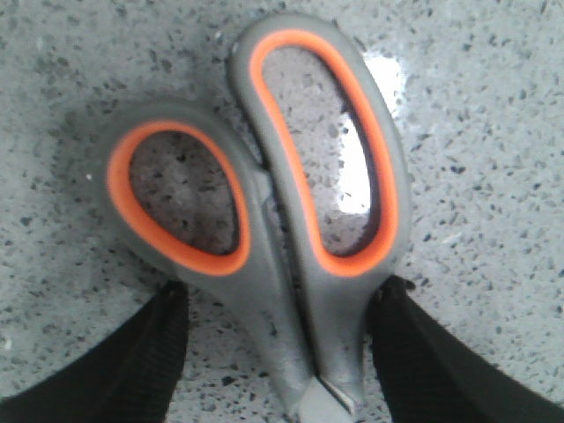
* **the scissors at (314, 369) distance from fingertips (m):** 0.020
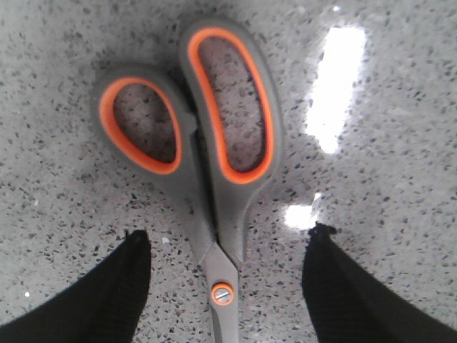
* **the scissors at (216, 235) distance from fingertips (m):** 0.047
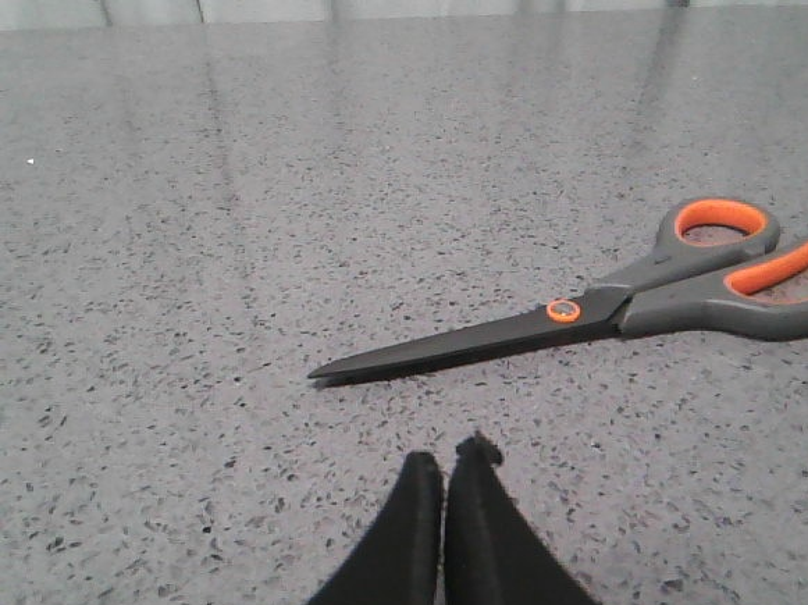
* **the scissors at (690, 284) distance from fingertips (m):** 0.146
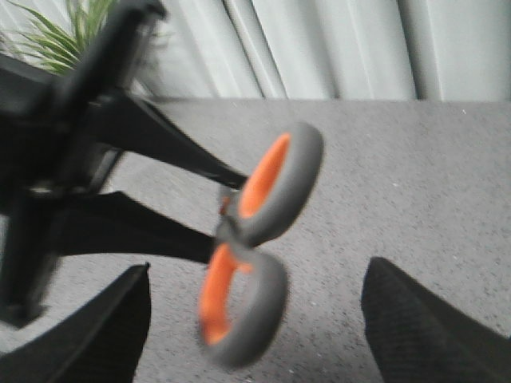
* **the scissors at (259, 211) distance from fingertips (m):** 0.028
